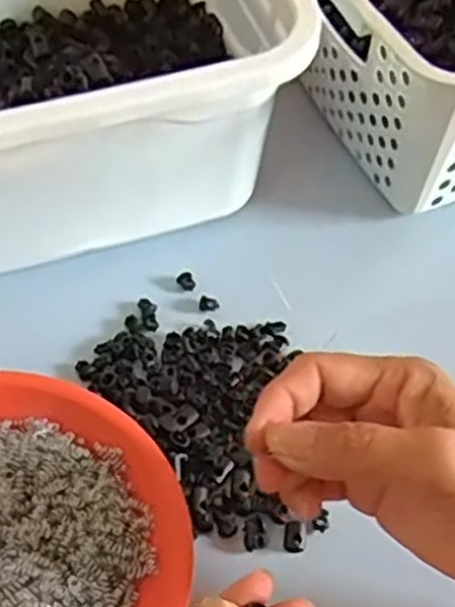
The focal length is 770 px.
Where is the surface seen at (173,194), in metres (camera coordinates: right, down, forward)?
(-0.032, -0.062, 0.475)

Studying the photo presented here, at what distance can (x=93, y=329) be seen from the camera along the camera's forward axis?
449 millimetres

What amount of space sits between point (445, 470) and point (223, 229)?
26.5 cm

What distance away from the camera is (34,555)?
1.098 feet

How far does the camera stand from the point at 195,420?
0.410 metres

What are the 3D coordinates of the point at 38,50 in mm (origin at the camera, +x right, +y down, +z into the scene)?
(-115, -148, 494)

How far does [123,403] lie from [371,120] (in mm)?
226

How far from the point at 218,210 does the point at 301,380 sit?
21.0 cm

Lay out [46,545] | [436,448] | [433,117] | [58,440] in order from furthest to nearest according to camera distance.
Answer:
[433,117]
[58,440]
[46,545]
[436,448]

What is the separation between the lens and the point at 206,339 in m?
0.443

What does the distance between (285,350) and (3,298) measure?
167 millimetres

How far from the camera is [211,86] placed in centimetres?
40.1

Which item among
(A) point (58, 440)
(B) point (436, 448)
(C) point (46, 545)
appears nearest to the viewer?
(B) point (436, 448)

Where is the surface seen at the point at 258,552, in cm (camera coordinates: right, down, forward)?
(1.6, 12.5, 37.1)

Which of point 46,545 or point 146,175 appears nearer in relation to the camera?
point 46,545

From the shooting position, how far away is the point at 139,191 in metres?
0.463

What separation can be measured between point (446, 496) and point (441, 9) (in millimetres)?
320

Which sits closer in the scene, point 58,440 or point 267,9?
point 58,440

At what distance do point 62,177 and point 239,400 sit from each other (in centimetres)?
15.2

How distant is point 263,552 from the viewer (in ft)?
1.218

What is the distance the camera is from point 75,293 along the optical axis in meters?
0.464

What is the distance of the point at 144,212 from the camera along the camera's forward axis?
1.564ft

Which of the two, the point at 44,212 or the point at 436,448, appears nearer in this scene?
the point at 436,448
